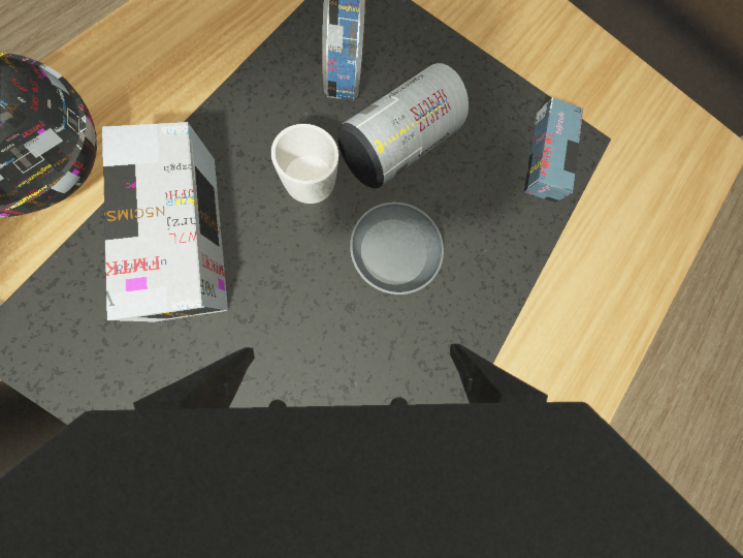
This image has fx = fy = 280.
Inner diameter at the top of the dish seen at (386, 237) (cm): 8.8
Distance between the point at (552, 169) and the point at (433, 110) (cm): 15.1
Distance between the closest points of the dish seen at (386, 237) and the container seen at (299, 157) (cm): 4.2
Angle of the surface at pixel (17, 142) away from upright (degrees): 90
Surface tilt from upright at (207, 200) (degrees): 0
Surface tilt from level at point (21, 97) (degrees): 50
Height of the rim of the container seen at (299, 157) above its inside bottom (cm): 4.0
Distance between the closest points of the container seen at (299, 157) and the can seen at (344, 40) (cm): 5.0
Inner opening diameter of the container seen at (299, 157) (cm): 5.2
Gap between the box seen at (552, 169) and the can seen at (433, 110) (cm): 9.5
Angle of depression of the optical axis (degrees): 78
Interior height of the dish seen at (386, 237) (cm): 1.6
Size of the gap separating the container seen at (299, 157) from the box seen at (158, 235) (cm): 6.2
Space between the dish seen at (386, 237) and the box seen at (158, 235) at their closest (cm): 12.0
